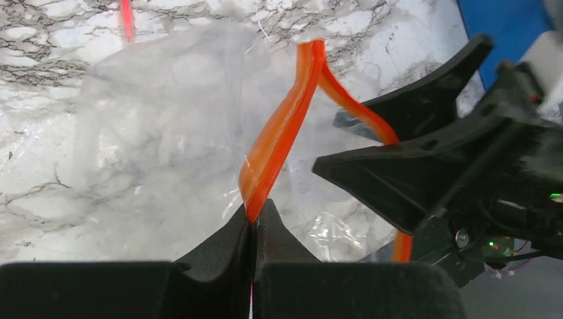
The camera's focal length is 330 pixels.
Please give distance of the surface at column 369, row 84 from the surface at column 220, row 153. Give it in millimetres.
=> Estimated: 215 millimetres.
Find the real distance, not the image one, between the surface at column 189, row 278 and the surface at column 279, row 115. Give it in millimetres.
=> roughly 95 millimetres
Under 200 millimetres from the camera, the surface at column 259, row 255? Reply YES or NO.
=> YES.
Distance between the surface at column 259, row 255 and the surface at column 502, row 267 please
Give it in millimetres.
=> 619 millimetres
